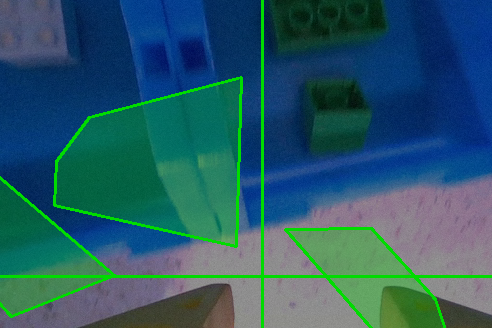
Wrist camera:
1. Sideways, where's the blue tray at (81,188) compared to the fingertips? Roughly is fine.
12 cm left
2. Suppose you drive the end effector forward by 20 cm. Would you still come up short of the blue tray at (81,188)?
No
